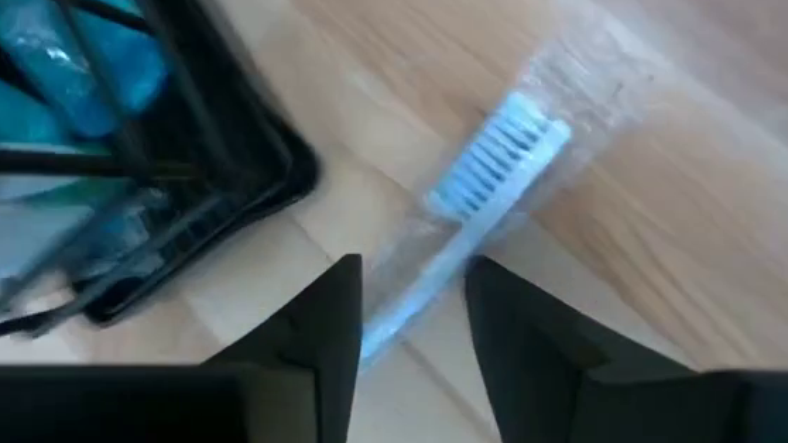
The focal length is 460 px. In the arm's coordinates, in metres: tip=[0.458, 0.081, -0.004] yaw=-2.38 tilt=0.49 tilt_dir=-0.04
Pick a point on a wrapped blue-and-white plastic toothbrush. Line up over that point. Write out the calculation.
Wrapped blue-and-white plastic toothbrush: at (485, 193)
Going straight down, the gripper lands at: (420, 269)
Offset right in the picture ≈ 0.016 m
Offset up in the picture ≈ 0.019 m
Picture right, in the arm's axes = (cos(yaw), sin(yaw)) = (cos(-2.38), sin(-2.38)) = (-0.724, -0.690)
Picture up, in the arm's axes = (-sin(yaw), cos(yaw)) = (0.690, -0.724)
Move = offset right × picture right + offset up × picture up = 0.016 × (-0.724, -0.690) + 0.019 × (0.690, -0.724) = (0.002, -0.025) m
Goal = tip + move = (0.458, 0.081) + (0.002, -0.025) = (0.460, 0.056) m
Distance to move = √(0.002² + (-0.025)²) = 0.025 m
Lined up before the move (within 0.02 m)? 0.025 ≥ 0.02, so no
